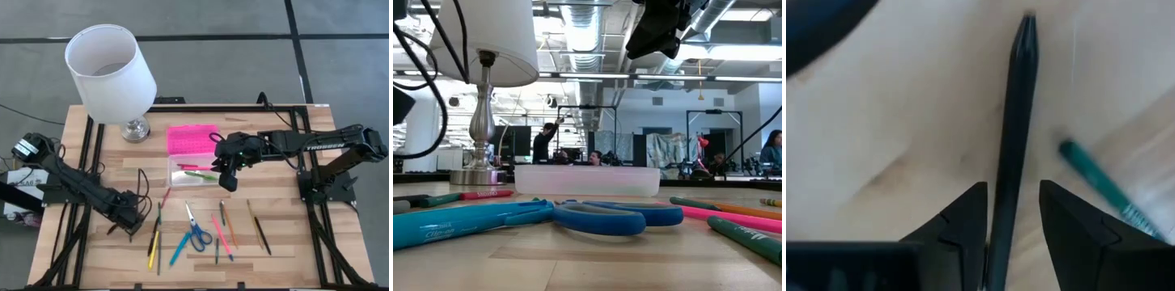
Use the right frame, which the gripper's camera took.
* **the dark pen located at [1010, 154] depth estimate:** 10.3 cm.
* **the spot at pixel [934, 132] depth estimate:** 10.7 cm.
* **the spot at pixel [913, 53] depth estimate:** 9.5 cm.
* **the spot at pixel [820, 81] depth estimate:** 10.1 cm.
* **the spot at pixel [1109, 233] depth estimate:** 6.1 cm.
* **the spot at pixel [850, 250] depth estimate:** 3.6 cm.
